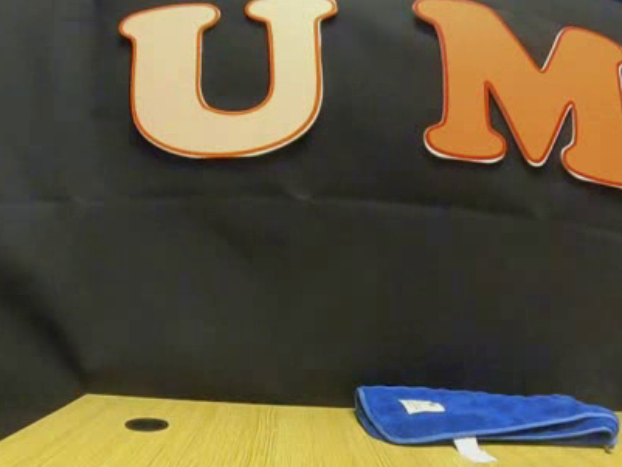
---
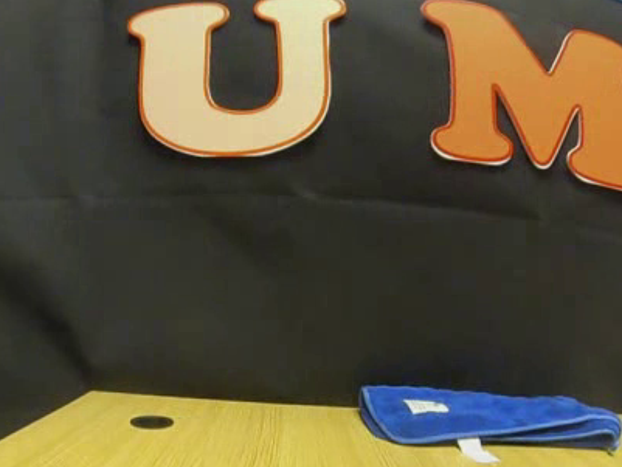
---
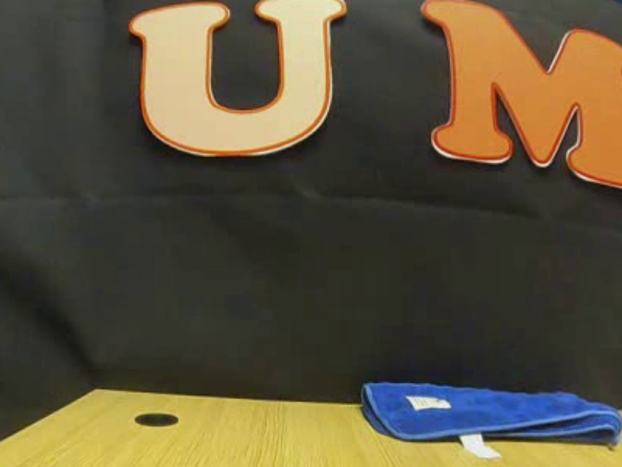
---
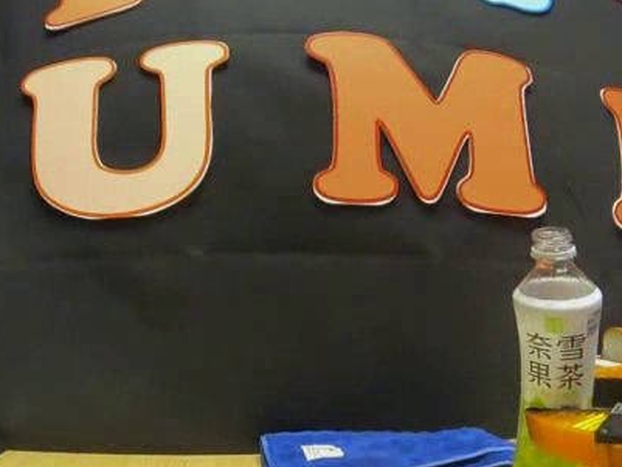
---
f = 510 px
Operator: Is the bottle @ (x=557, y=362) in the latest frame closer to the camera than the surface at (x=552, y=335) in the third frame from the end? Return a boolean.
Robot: true
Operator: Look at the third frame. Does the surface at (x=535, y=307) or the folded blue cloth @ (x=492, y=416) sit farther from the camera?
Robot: surface at (x=535, y=307)
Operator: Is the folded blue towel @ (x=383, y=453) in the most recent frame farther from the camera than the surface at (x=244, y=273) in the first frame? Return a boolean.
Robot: false
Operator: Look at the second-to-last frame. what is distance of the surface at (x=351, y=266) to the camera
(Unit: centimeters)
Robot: 71.3
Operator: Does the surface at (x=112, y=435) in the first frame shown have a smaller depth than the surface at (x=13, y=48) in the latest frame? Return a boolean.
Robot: true
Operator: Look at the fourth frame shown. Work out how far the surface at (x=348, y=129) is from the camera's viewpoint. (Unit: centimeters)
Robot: 72.9
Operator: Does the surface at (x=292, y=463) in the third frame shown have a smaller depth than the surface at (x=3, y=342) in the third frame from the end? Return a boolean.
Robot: true
